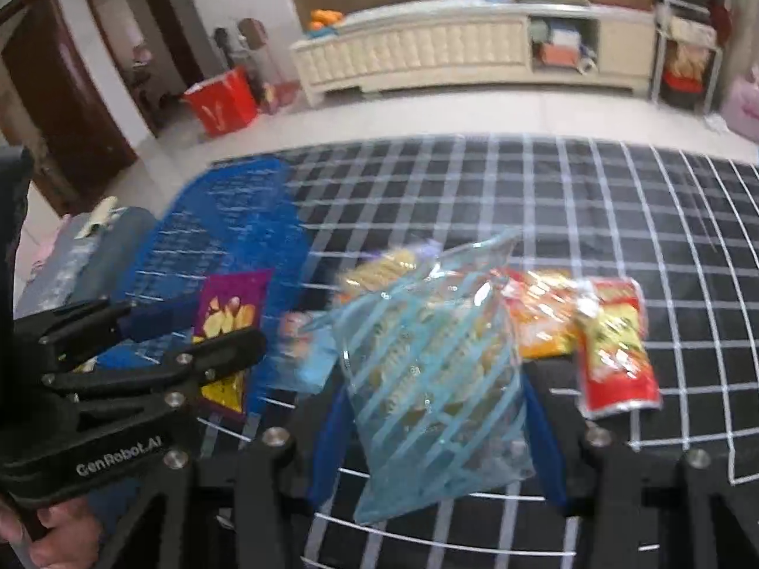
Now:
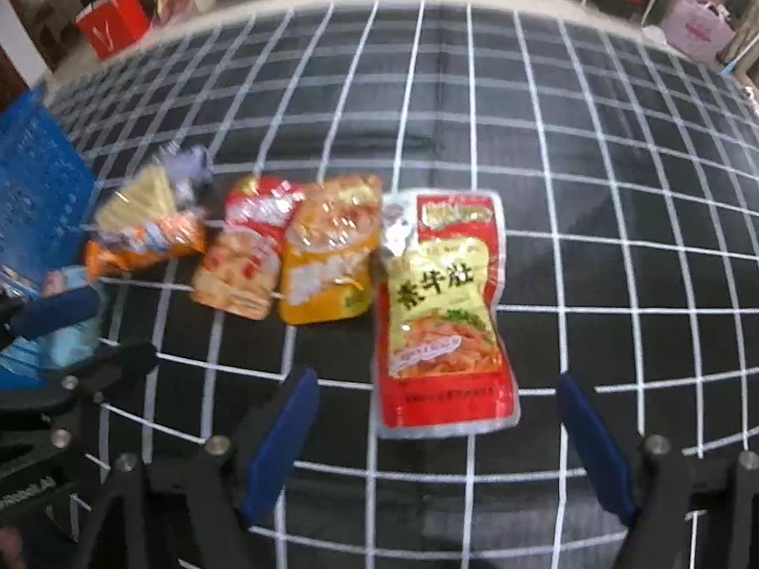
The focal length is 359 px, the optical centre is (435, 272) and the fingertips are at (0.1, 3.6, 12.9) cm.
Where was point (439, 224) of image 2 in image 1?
[609, 299]
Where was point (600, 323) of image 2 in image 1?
[698, 351]
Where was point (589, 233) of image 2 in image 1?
[688, 298]
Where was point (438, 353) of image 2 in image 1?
[622, 367]
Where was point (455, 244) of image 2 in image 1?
[619, 309]
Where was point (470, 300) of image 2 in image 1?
[634, 339]
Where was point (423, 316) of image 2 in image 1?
[610, 348]
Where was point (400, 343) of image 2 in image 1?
[599, 363]
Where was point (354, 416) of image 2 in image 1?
[569, 410]
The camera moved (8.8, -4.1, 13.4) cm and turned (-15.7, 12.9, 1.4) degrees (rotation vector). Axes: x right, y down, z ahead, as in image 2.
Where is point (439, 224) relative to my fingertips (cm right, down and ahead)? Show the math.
Match in image 1: (609, 299)
Lens distortion: too large to triangulate
Depth by eye: about 19.7 cm
Right of the camera = (x - centre x) * depth / focal length = (439 - 435) * 19.7 / 359 = 0.2 cm
Down from the camera = (y - centre y) * depth / focal length = (224 - 272) * 19.7 / 359 = -2.6 cm
From the fingertips = (right, down, depth) - fingertips = (0.2, -2.6, 19.7) - (0.1, 3.6, 12.9) = (0.1, -6.2, 6.8) cm
If I closed now, would that point be between the fingertips? no
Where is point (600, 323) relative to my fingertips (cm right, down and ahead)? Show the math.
Match in image 1: (698, 351)
Lens distortion: too large to triangulate
Depth by eye: about 19.0 cm
Right of the camera: about 9.5 cm
Down from the camera: about 2.9 cm
From the fingertips = (right, down, depth) - fingertips = (9.5, 2.9, 19.0) - (0.1, 3.6, 12.9) = (9.4, -0.7, 6.1) cm
If I closed now, would that point be between the fingertips? no
